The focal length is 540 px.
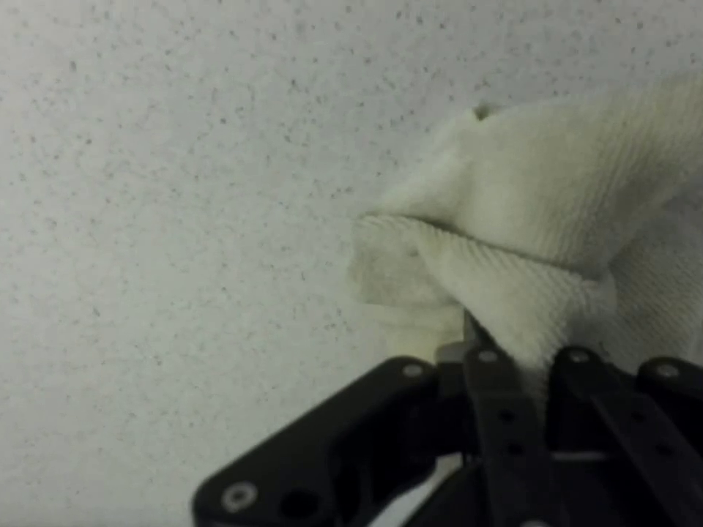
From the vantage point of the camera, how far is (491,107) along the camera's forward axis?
0.603ft

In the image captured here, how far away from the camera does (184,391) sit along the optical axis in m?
0.27

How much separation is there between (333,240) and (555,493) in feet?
0.51

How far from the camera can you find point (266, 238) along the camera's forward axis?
0.22m

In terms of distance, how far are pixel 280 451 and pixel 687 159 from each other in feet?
0.41

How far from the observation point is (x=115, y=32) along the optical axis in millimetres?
196

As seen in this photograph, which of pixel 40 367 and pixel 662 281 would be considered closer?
pixel 662 281

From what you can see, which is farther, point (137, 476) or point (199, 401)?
point (137, 476)

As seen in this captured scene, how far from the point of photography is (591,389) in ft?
0.36

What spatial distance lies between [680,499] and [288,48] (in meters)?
0.17

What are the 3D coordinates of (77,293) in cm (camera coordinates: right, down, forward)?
(-12.1, 1.4, 25.1)

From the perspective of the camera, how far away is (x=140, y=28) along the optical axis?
19.4 cm

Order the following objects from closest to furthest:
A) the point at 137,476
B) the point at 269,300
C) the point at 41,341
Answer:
the point at 269,300, the point at 41,341, the point at 137,476

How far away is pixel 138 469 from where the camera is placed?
0.981 ft

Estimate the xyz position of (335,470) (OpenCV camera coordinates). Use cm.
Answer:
(-0.3, 3.6, 9.4)

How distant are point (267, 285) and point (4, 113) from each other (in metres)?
0.12

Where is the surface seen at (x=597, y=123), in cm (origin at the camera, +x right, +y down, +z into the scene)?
(6.4, -3.6, 13.4)

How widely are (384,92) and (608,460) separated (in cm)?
14.0

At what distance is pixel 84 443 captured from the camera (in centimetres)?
29.6

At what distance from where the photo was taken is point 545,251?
13.5 cm

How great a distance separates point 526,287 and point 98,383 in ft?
0.74

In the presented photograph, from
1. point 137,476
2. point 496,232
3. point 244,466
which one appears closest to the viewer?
point 244,466

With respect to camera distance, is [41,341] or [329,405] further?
[41,341]
